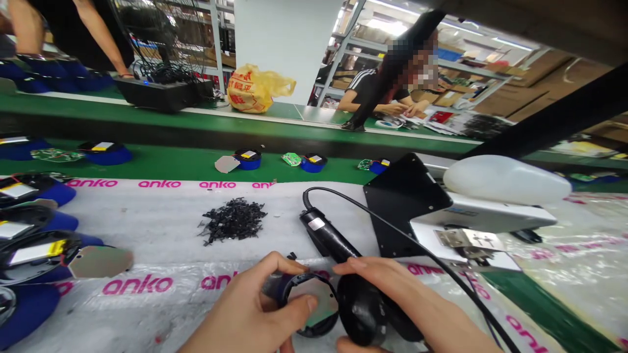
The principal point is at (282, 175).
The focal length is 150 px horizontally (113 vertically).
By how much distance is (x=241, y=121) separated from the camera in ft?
1.784

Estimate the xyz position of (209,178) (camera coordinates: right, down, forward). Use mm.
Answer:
(-163, 9, 341)

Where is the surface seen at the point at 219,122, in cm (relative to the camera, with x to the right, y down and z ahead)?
(-22.1, -24.4, 53.2)

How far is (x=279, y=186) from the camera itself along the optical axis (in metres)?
0.313

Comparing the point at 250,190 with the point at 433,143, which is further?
the point at 433,143

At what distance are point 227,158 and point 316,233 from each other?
24.9 cm

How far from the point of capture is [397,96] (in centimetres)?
95.6

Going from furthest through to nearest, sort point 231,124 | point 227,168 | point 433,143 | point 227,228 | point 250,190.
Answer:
point 433,143 → point 231,124 → point 227,168 → point 250,190 → point 227,228

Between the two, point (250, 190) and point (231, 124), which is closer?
point (250, 190)

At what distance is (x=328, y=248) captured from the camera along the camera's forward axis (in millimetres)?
215

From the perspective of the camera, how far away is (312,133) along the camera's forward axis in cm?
58.6

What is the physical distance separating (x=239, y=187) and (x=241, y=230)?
107 millimetres

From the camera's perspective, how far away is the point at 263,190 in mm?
299

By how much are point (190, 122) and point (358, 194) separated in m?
0.581

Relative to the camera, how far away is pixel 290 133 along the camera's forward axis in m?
0.567

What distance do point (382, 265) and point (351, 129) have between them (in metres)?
0.663

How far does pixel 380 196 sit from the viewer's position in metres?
0.298

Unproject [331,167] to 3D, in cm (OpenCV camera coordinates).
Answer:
(13.0, -3.0, 41.4)

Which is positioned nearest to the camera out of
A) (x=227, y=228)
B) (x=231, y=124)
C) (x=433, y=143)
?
(x=227, y=228)

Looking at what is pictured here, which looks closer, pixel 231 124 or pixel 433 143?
pixel 231 124

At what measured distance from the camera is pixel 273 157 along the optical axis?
39.6cm

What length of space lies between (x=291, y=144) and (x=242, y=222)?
1.399 ft

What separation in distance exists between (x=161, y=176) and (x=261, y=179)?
0.210 m
